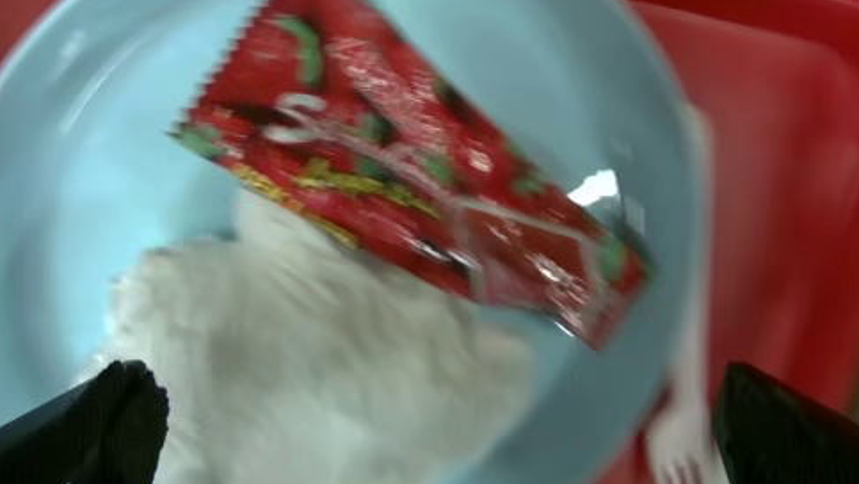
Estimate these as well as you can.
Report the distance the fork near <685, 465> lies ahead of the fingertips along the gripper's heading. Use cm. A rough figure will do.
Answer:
7 cm.
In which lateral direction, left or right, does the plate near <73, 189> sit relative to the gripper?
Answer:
Left.
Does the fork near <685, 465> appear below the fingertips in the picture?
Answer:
Yes.
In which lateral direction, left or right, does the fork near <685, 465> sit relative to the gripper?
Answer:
Right.
